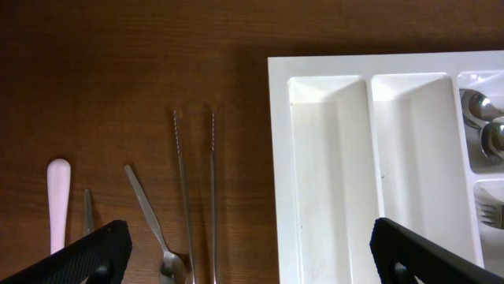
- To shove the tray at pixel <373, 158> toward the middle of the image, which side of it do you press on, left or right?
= right
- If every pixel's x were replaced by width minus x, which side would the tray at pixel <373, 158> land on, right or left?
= left
